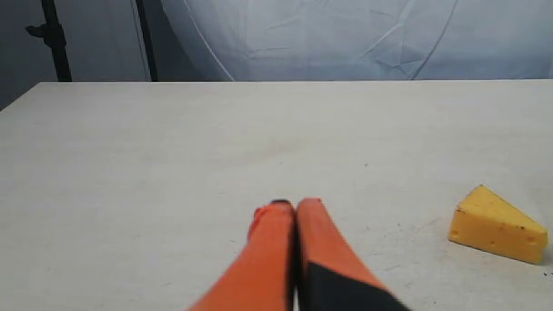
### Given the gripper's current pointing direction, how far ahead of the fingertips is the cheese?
20.2 centimeters

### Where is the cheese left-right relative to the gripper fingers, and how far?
16.2 centimeters to the right

